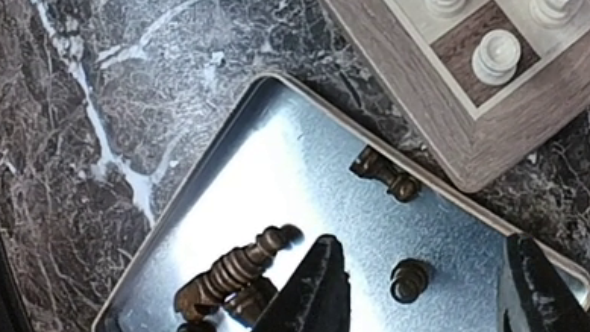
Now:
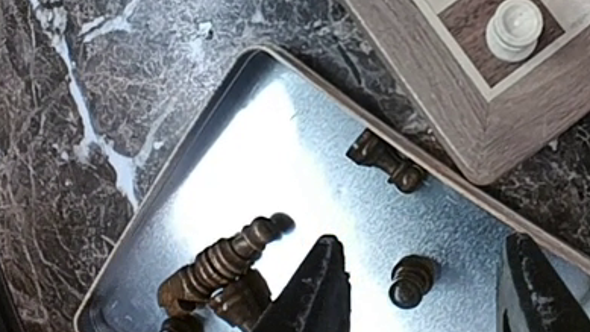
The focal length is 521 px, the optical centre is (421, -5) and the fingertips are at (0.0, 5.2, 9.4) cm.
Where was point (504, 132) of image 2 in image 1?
[489, 146]
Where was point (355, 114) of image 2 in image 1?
[357, 133]
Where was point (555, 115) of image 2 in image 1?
[533, 131]
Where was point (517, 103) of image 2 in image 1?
[500, 121]
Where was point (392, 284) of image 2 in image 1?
[392, 283]
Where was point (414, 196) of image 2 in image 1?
[410, 205]
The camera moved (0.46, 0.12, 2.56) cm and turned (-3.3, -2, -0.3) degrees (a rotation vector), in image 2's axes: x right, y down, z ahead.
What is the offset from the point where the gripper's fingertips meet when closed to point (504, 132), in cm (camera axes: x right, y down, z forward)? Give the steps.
Match in image 1: (489, 146)
Lens distortion: too large to triangulate
Estimated depth ≈ 16.1 cm
Right of the camera ≈ 2.6 cm
Down from the camera ≈ 4.4 cm
Offset = (right, down, depth) − fingertips = (2.6, 4.4, 16.1) − (0.0, 5.2, 9.4) = (2.6, -0.8, 6.7) cm
Would the fingertips close on that exact spot? no
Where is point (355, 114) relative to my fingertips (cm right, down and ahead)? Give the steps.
Match in image 1: (357, 133)
Lens distortion: small
Corrected for the turn = (357, 133) rotated by (3.3, 2, 0.3) degrees = (375, 101)
Shift in x = 375 − 355 = 20 px
Pixels from centre = 375 − 421 = -46 px
Depth = (focal length × move right − pixels from centre × move ahead) ÷ shift = (521 × 0.46 − (-46) × 2.56) ÷ 20 = (239.66 − (-117.76)) ÷ 20 = 357.42 ÷ 20 = 17.9 cm
Right of the camera = (x − centre x) × depth ÷ focal length = (355 − 421) × 17.9 ÷ 521 = -2.3 cm
Down from the camera = (y − centre y) × depth ÷ focal length = (114 − (-5)) × 17.9 ÷ 521 = 4.1 cm
Offset = (right, down, depth) − fingertips = (-2.3, 4.1, 17.9) − (0.0, 5.2, 9.4) = (-2.3, -1.1, 8.5) cm
Would the fingertips close on that exact spot? no
